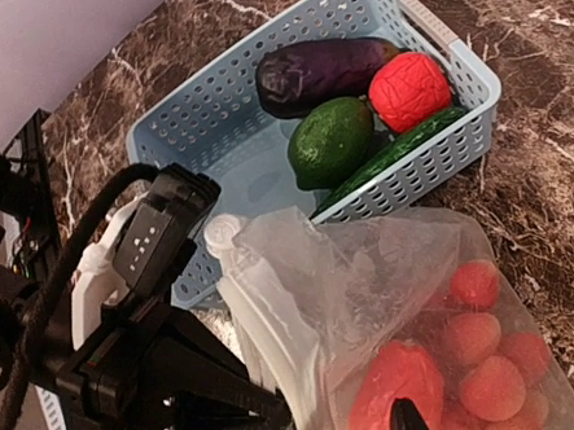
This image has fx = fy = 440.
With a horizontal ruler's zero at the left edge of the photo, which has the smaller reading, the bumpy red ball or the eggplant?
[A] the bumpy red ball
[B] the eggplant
[B]
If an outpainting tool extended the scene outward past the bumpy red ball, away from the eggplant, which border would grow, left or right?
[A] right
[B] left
[A]
